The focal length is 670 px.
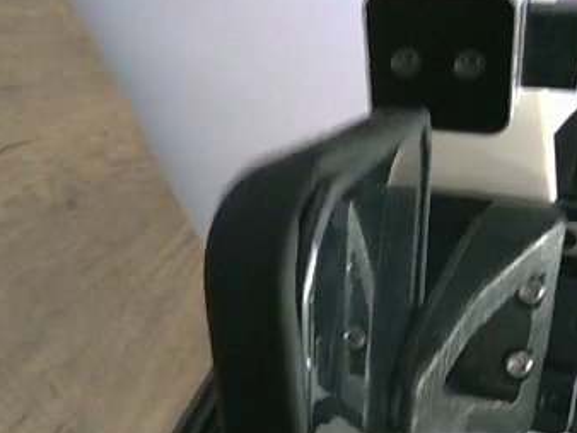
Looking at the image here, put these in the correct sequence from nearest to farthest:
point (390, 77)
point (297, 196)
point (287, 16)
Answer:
point (297, 196)
point (390, 77)
point (287, 16)

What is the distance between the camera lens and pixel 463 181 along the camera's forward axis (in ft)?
0.69

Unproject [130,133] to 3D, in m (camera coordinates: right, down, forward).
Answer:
(-0.151, -0.079, 0.653)

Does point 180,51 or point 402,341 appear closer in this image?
point 402,341

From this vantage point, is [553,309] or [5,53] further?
[5,53]

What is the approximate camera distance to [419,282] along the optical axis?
0.468 ft

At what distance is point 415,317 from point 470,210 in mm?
61

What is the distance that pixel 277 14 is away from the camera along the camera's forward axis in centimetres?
66.3

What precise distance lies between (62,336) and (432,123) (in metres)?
0.35

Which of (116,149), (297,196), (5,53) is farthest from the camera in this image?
(116,149)

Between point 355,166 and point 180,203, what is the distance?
23.97 inches

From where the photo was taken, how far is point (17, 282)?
0.45 m

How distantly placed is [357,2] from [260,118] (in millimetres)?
148

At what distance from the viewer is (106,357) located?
49.6cm

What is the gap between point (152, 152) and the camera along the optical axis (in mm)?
684

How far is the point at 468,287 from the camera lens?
6.03 inches

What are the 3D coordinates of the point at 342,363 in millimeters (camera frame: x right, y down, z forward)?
(9, 24, 108)

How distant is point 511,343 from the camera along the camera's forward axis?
0.18m

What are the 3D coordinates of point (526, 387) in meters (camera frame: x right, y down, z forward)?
(0.067, 0.048, 0.183)

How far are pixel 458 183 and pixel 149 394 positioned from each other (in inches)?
15.13

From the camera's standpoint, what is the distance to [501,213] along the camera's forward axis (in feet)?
0.59

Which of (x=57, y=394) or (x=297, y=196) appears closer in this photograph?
(x=297, y=196)

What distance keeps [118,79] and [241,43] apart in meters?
0.14
